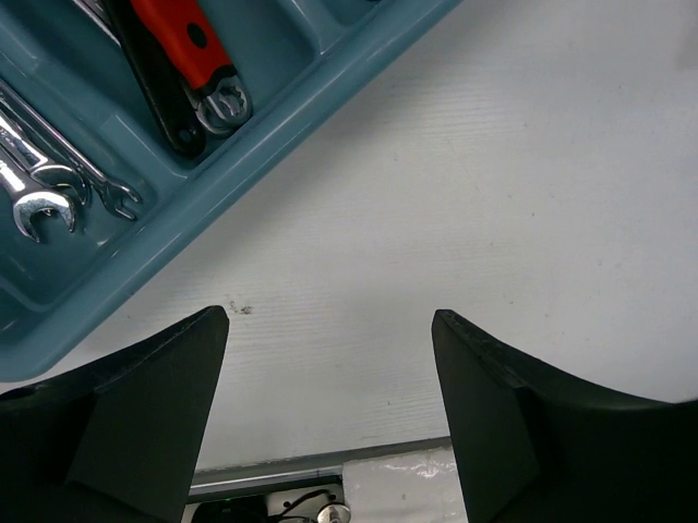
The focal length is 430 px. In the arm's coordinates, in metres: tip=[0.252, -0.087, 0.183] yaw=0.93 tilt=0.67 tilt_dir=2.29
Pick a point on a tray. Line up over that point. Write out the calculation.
Tray: pixel (303, 55)
Going straight down, the gripper lands at: (300, 239)
Error right in the image ≈ 0.001 m
Error up in the image ≈ 0.114 m
Image right, in the arm's axes = (cos(yaw), sin(yaw)) = (cos(0.93), sin(0.93)) = (0.598, 0.802)
Image up, in the arm's axes = (-sin(yaw), cos(yaw)) = (-0.802, 0.598)
Move = error right × image right + error up × image up = 0.001 × (0.598, 0.802) + 0.114 × (-0.802, 0.598) = (-0.091, 0.069) m
Goal = tip + move = (0.252, -0.087) + (-0.091, 0.069) = (0.161, -0.018) m
Length of the move = √((-0.091)² + 0.069²) = 0.114 m
Lined up already (within 0.02 m)? 0.114 ≥ 0.02, so no
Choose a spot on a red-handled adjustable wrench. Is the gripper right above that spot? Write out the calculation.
Red-handled adjustable wrench: pixel (178, 22)
Going straight down, the gripper lands at: (300, 239)
Error right in the image ≈ -0.067 m
Error up in the image ≈ 0.128 m
Image right, in the arm's axes = (cos(yaw), sin(yaw)) = (cos(0.93), sin(0.93)) = (0.598, 0.802)
Image up, in the arm's axes = (-sin(yaw), cos(yaw)) = (-0.802, 0.598)
Move = error right × image right + error up × image up = -0.067 × (0.598, 0.802) + 0.128 × (-0.802, 0.598) = (-0.143, 0.023) m
Goal = tip + move = (0.252, -0.087) + (-0.143, 0.023) = (0.109, -0.064) m
Length of the move = √((-0.143)² + 0.023²) = 0.145 m
Lined up (within 0.02 m)? 0.145 ≥ 0.02, so no
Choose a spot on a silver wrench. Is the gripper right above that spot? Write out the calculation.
Silver wrench: pixel (29, 198)
Going straight down, the gripper lands at: (300, 239)
Error right in the image ≈ -0.170 m
Error up in the image ≈ 0.032 m
Image right, in the arm's axes = (cos(yaw), sin(yaw)) = (cos(0.93), sin(0.93)) = (0.598, 0.802)
Image up, in the arm's axes = (-sin(yaw), cos(yaw)) = (-0.802, 0.598)
Move = error right × image right + error up × image up = -0.170 × (0.598, 0.802) + 0.032 × (-0.802, 0.598) = (-0.127, -0.117) m
Goal = tip + move = (0.252, -0.087) + (-0.127, -0.117) = (0.125, -0.204) m
Length of the move = √((-0.127)² + (-0.117)²) = 0.173 m
Lined up (within 0.02 m)? 0.173 ≥ 0.02, so no
